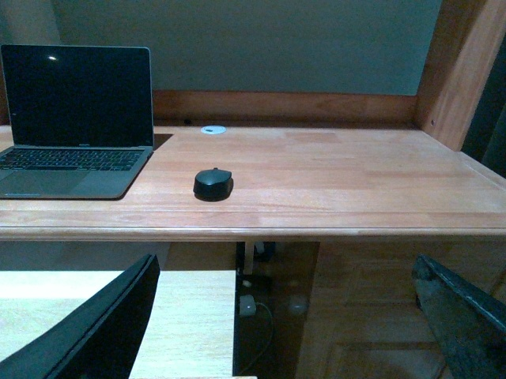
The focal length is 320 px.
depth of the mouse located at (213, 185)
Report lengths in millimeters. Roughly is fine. 487 mm.
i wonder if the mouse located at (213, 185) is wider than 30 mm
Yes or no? Yes.
